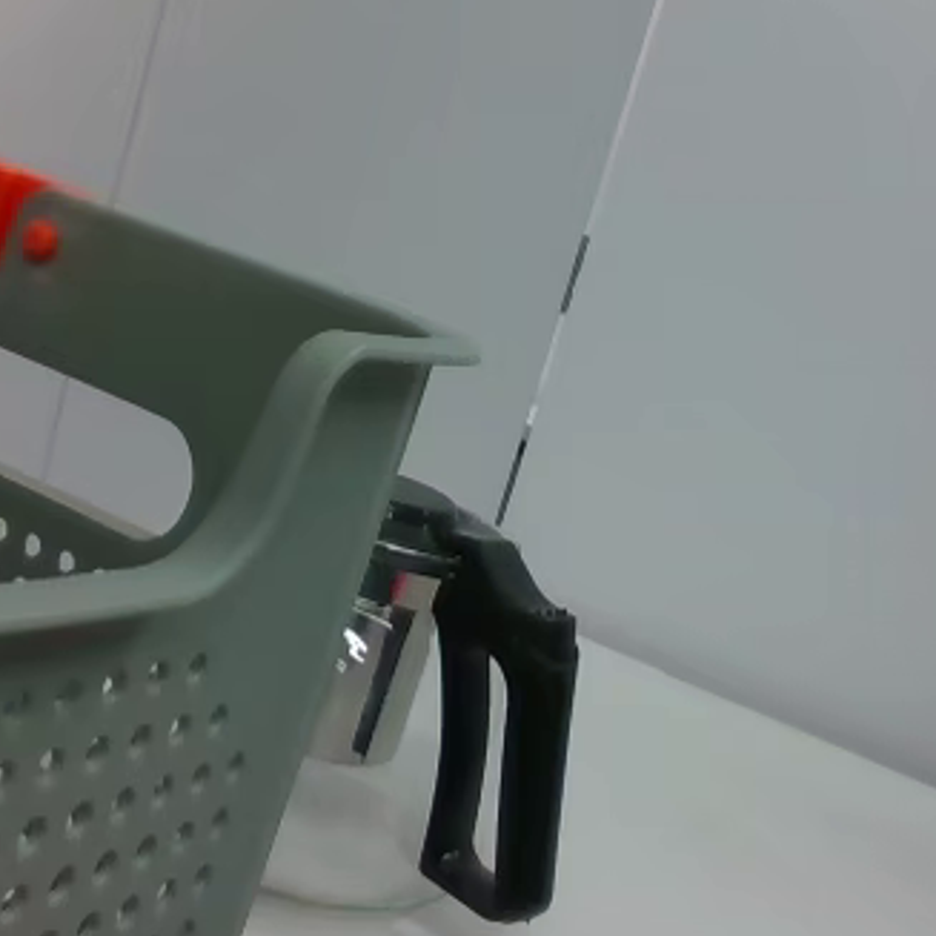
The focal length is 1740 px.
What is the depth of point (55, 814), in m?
0.240
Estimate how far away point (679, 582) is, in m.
0.923
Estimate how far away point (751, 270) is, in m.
0.893
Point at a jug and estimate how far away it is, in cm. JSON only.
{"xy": [382, 814], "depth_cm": 54.5}
